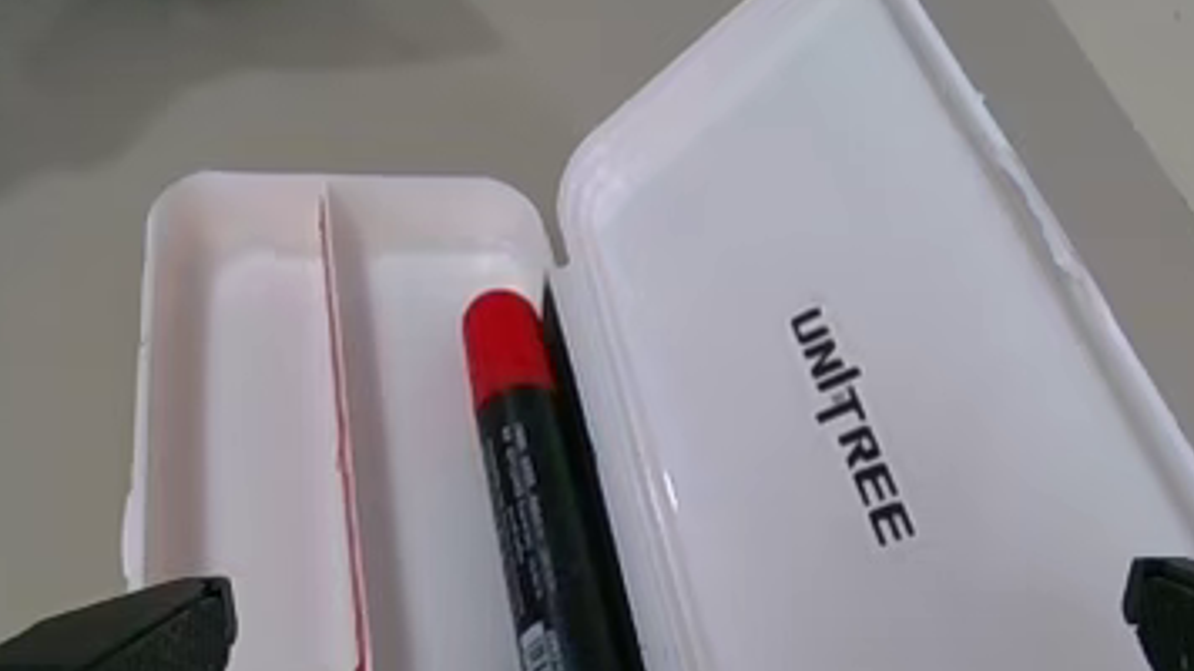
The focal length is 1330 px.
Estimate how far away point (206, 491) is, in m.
0.254
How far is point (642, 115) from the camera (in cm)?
29.1
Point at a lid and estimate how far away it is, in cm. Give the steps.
Pixel: (890, 454)
Edges: (629, 585), (1130, 359)
Apparent span = √((1130 − 629)² + (585 − 359)²) = 550 px
Actual span ≈ 9.3 cm
Distance = focal length × actual span ÷ apparent span = 1330 × 9.3 ÷ 550 = 22.5 cm
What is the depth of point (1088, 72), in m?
0.393
